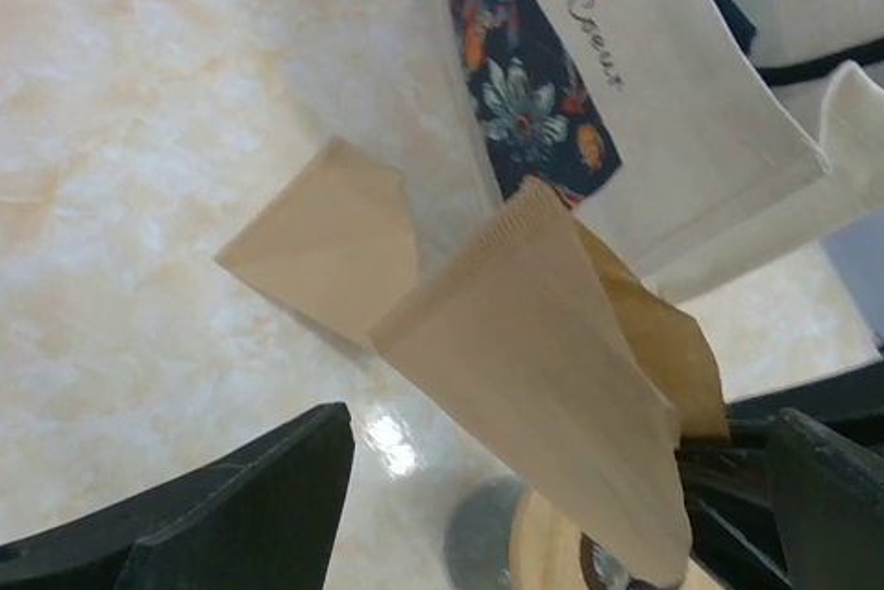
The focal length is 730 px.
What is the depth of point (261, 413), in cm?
40.9
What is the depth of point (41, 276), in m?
0.373
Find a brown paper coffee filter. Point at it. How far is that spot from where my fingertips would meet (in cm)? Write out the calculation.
Where the fingertips would meet: at (554, 429), depth ≈ 14.9 cm
Brown paper coffee filter: at (328, 250), depth ≈ 42.8 cm
Ahead = object depth - fingertip depth = 42.8 - 14.9 = 27.9 cm
Right of the fingertips ≈ -13.2 cm
Down from the fingertips ≈ -7.0 cm
Distance = √(ahead² + right² + down²) = √(27.9² + (-13.2)² + (-7.0)²) = 31.6 cm
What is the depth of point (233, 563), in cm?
9.7
